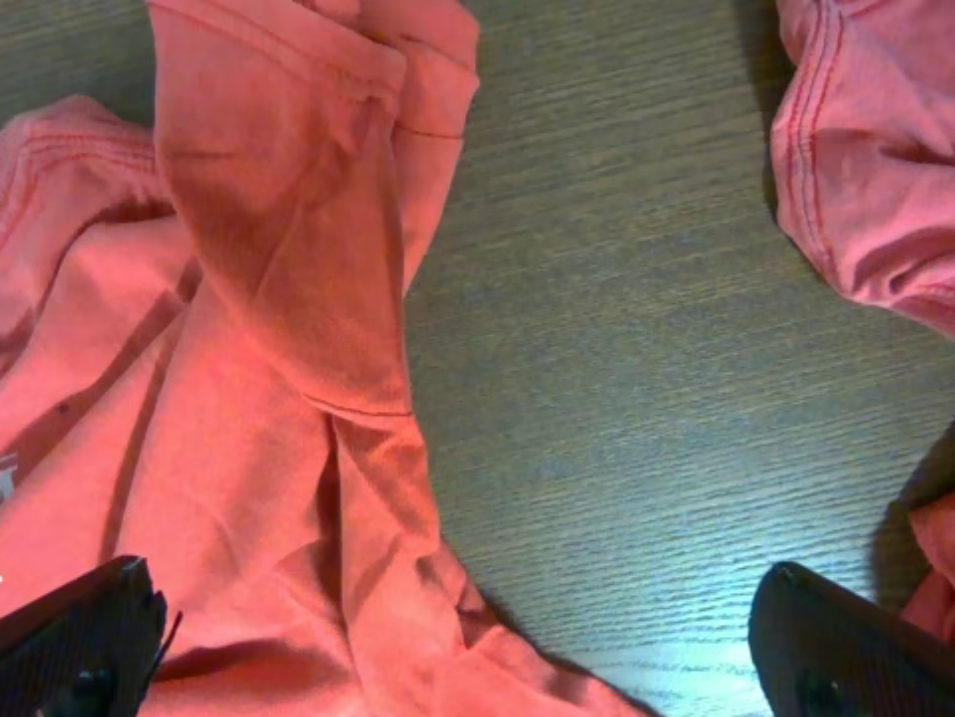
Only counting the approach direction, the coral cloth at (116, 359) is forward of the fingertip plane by 124 mm.
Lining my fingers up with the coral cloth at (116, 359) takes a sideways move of 114 mm to the left.
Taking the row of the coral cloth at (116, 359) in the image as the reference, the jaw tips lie below it.
